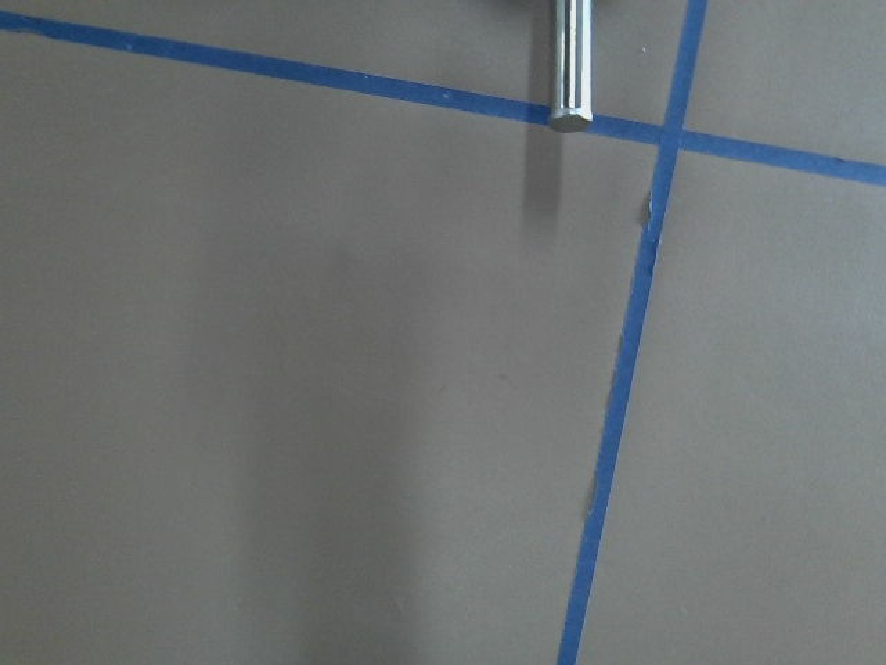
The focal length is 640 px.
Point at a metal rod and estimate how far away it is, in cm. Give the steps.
Location: (571, 90)
Edges: (554, 65), (590, 65)
Size in pixels = 590 − 554 = 36 px
Physical size ≈ 1.6 cm
Depth = focal length × physical size / size in pixels = 640 × 1.6 / 36 = 28.4 cm
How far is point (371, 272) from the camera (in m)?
0.34
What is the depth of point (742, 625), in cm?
34.4
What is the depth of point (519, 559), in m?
0.35
